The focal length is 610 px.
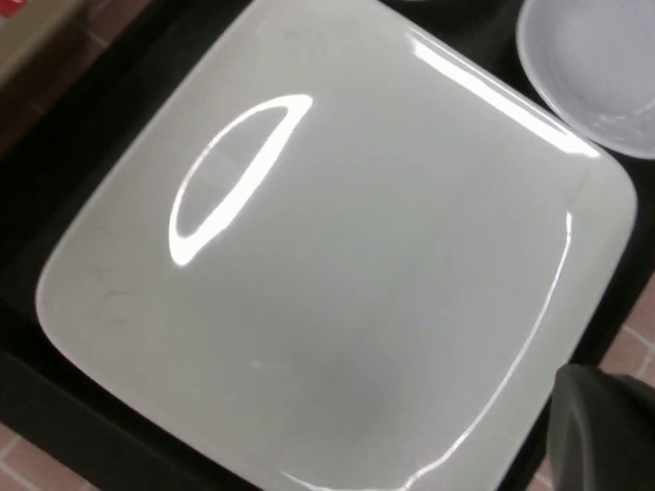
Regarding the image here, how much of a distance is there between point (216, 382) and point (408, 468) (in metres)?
0.100

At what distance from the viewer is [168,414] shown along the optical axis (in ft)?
0.935

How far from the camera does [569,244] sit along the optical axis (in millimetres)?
322

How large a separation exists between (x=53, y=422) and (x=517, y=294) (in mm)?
226

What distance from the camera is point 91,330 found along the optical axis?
28.7cm

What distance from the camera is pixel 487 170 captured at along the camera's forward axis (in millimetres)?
328

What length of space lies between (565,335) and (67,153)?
10.40 inches

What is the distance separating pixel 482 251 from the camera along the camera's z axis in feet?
1.051

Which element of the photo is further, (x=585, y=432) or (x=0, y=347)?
(x=0, y=347)

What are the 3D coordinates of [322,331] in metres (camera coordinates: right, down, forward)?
(-0.002, 0.043, 0.304)

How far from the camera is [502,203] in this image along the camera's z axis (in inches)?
12.83

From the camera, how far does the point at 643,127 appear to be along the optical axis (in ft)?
1.105

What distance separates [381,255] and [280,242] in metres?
0.052

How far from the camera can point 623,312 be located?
32.2cm

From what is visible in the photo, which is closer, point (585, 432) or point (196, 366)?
point (585, 432)

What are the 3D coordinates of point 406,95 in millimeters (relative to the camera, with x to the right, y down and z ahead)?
(43, -81, 331)

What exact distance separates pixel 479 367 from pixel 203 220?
156 mm

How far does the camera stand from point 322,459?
0.291 metres

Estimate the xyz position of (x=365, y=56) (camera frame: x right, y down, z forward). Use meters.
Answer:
(0.020, -0.102, 0.332)

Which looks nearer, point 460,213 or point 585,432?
point 585,432

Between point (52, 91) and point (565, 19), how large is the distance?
28.1 centimetres
